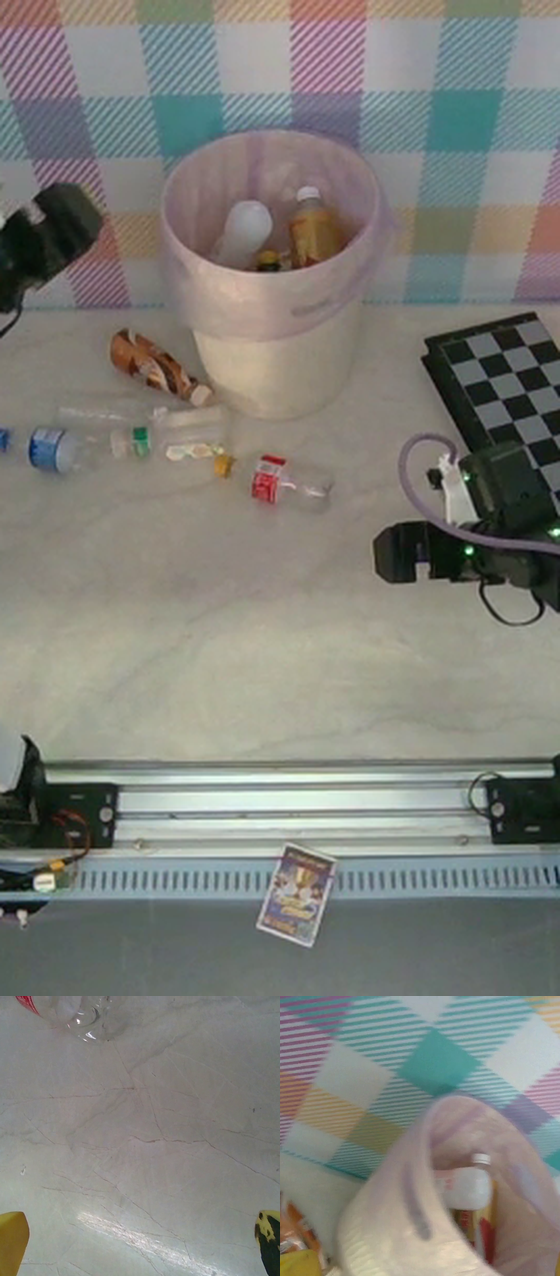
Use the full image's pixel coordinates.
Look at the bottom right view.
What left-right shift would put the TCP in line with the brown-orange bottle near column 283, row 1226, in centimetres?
Best guess: 21.5 cm to the left.
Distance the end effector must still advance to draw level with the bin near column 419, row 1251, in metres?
Estimated 0.137 m.
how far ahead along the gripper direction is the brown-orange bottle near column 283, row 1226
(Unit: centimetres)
23.1 cm ahead.
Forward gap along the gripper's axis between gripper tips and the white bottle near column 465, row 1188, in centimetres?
About 21.9 cm along the axis.
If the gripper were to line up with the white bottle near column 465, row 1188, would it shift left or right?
Should be right.
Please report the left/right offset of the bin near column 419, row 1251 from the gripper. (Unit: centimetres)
Approximately 1.7 cm to the left.
